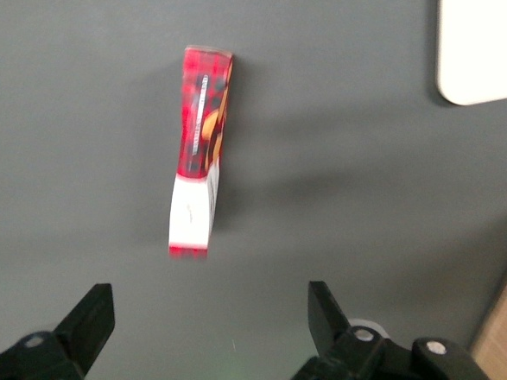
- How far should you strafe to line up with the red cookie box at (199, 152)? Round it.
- left: 2 centimetres
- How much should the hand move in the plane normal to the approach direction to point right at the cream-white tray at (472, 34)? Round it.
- right: 29 centimetres, then up: 18 centimetres
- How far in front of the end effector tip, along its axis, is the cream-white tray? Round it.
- 25 centimetres
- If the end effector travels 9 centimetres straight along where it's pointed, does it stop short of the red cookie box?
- yes
